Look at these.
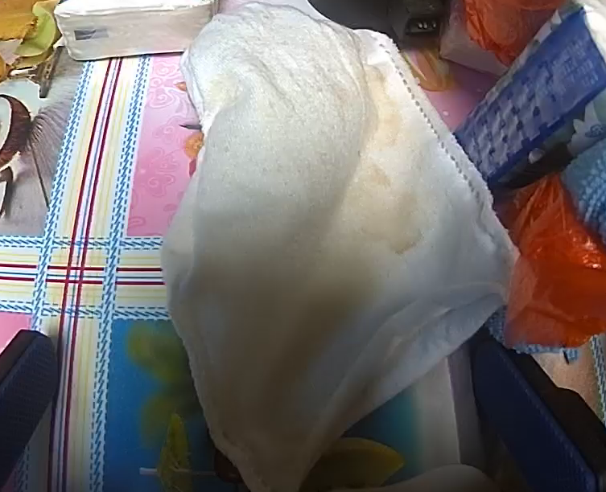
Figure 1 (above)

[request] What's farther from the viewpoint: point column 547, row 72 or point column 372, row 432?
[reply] Point column 372, row 432.
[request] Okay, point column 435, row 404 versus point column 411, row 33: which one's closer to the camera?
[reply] Point column 435, row 404.
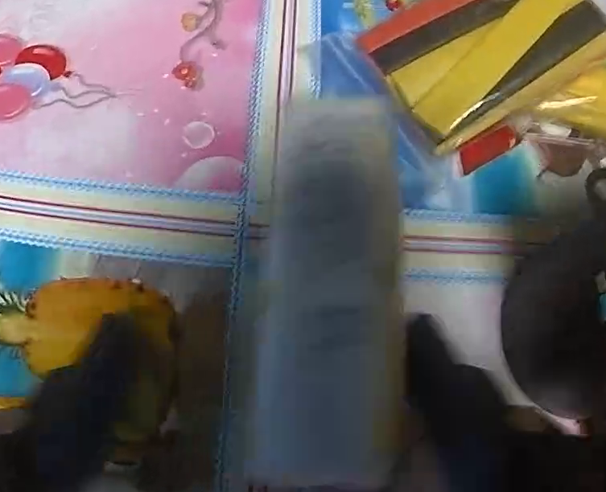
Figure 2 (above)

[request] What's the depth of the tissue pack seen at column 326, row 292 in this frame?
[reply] Approximately 0.110 metres.
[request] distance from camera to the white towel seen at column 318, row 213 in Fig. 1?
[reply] Approximately 0.109 metres.
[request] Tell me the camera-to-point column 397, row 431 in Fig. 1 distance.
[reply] Approximately 0.111 metres.
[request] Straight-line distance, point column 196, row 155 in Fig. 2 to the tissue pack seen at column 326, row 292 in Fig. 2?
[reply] Approximately 0.065 metres.
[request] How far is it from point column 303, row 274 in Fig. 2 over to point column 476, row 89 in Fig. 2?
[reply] Approximately 0.079 metres.
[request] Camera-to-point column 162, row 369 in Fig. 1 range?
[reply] Approximately 0.113 metres.
